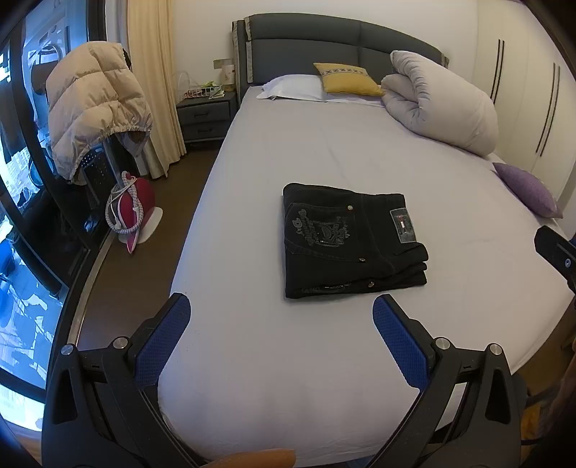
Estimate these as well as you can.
Locate a grey bed sheet and estimate the distance from the camera (cm). Not visible? Then just say 'not visible'.
(324, 360), 25.9 centimetres
How much distance separates the camera from the spot at (318, 237) (cm)? Just the number.
37.9
How far away does the spot at (271, 253) sit from the point where this was shot (cm)? Just the number.
38.6
